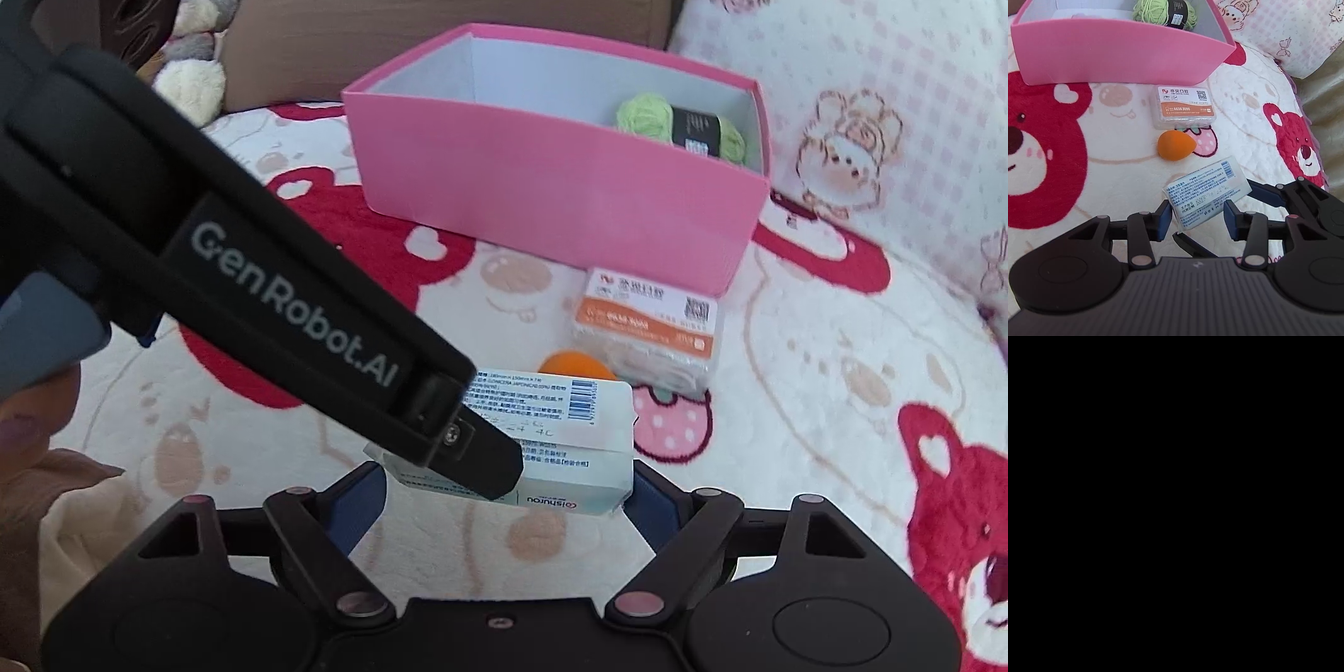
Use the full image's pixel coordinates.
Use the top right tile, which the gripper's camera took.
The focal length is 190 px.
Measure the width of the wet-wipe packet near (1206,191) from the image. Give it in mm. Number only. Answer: 40
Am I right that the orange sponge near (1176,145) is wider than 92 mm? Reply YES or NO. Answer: NO
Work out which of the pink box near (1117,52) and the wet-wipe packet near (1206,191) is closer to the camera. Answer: wet-wipe packet
